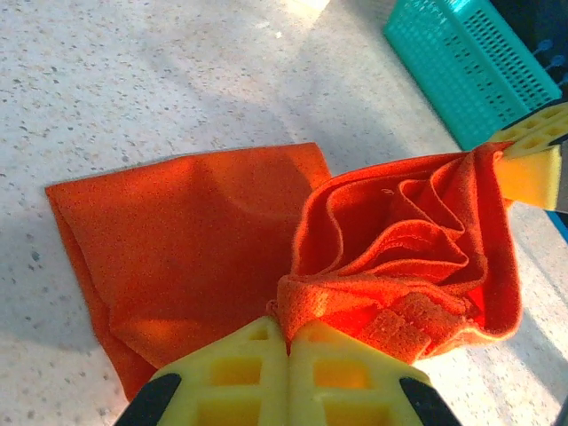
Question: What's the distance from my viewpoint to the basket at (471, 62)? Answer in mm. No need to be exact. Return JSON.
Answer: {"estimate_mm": 477}

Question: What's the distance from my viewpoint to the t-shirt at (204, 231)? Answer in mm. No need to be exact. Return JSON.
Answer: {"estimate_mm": 242}

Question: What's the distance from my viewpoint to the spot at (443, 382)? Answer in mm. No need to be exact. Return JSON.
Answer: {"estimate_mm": 296}

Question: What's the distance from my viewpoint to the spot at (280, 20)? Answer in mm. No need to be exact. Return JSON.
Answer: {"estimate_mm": 436}

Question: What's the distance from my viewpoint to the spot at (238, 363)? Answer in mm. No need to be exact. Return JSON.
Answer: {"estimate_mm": 70}

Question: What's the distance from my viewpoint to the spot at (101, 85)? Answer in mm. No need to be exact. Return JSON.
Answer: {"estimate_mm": 258}

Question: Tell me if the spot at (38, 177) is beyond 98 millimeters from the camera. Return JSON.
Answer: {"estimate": true}

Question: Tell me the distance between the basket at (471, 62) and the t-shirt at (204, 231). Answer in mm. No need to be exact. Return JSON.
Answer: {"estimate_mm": 454}

